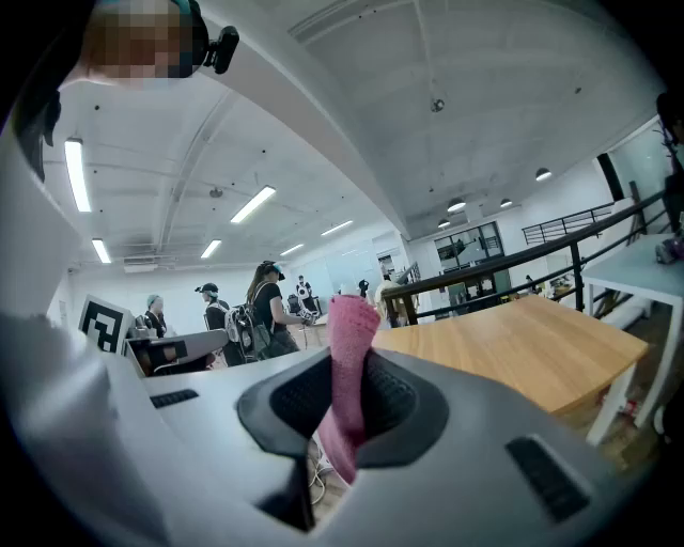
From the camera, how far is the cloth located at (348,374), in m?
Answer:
0.09
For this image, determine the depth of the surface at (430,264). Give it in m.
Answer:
6.07
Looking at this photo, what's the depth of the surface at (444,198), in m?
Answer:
4.96
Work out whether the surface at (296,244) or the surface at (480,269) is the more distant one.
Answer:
surface at (296,244)
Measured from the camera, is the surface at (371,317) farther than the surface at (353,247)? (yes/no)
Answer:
no
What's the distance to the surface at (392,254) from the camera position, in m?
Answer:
5.60
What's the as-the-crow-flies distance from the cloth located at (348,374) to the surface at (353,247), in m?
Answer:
5.85
